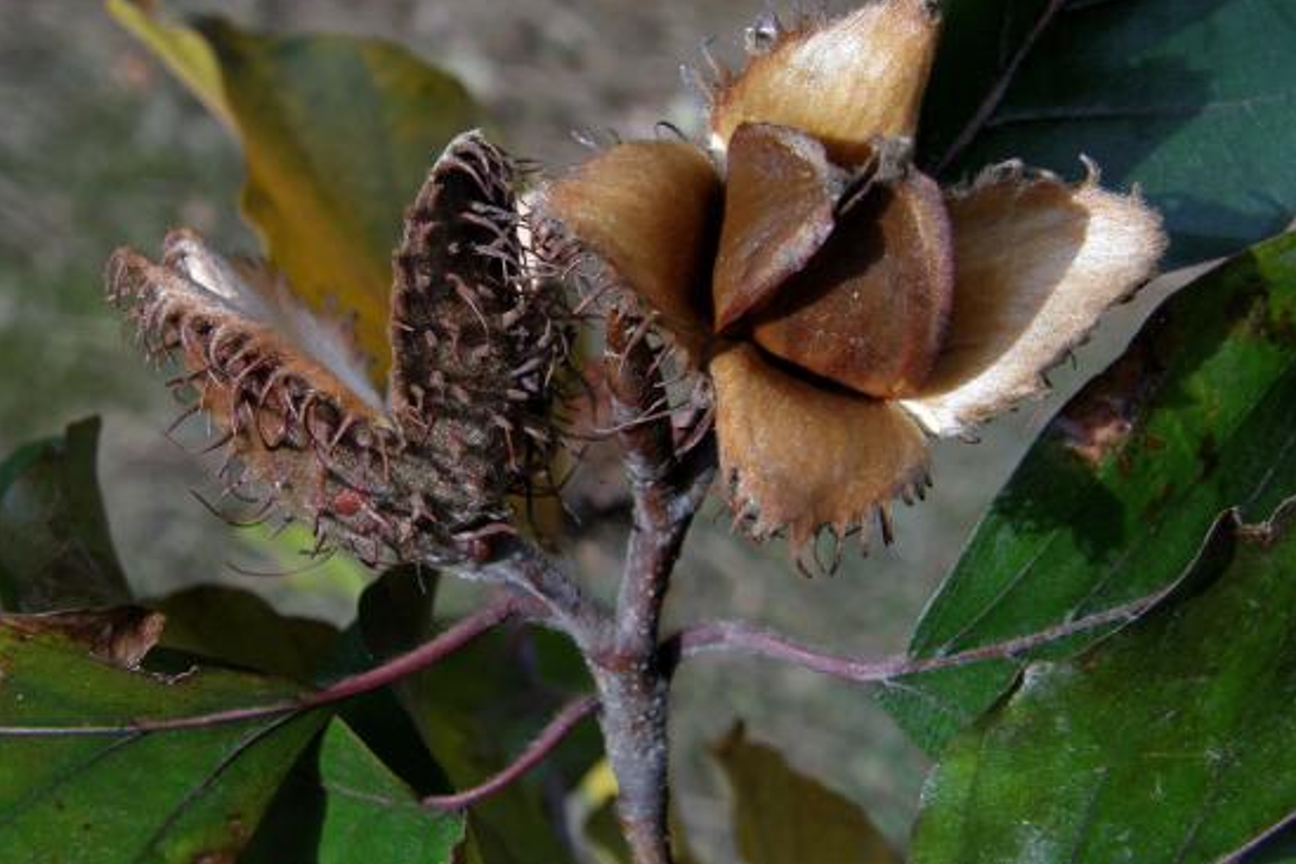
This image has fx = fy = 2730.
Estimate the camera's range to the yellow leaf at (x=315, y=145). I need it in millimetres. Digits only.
205

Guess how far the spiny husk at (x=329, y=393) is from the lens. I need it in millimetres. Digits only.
156

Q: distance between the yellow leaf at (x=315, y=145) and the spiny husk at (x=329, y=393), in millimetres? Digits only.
53

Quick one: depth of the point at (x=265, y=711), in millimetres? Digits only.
164

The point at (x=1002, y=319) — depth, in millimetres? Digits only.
146

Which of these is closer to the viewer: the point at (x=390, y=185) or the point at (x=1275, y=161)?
point at (x=1275, y=161)

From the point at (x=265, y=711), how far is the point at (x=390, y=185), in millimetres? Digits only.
55

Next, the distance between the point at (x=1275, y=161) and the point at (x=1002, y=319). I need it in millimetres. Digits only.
33

